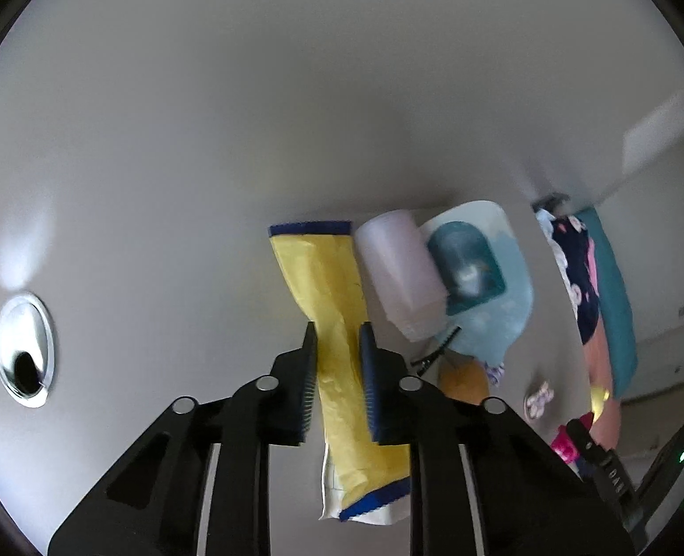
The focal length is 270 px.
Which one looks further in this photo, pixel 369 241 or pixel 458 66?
pixel 369 241

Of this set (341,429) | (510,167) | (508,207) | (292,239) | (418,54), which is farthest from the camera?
(508,207)

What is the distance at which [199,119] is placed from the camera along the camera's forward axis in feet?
0.260

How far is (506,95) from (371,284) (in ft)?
0.492

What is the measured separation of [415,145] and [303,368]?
0.136 metres

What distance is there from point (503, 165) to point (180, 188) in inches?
9.95

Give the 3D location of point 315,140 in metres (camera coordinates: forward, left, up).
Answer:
(0.117, 0.013, 0.065)

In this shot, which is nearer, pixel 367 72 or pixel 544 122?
pixel 367 72

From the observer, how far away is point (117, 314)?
0.364 feet

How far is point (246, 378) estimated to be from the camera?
13.3cm

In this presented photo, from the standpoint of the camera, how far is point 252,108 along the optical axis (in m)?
0.086

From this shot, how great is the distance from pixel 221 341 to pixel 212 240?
0.059 m

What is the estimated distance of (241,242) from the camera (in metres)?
0.155

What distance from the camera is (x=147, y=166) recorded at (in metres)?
0.087

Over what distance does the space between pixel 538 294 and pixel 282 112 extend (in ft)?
1.117

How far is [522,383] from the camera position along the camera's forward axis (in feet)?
0.709

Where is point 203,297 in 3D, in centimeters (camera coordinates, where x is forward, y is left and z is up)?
(13.6, 7.6, -1.1)

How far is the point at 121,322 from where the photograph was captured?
111 millimetres

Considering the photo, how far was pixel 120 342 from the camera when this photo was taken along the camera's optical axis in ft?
0.353

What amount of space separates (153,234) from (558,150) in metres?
0.366

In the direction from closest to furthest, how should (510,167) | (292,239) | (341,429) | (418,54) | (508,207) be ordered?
(418,54)
(341,429)
(292,239)
(510,167)
(508,207)

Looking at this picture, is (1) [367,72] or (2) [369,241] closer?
(1) [367,72]

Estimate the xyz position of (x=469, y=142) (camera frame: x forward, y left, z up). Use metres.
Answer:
(0.155, -0.088, 0.092)
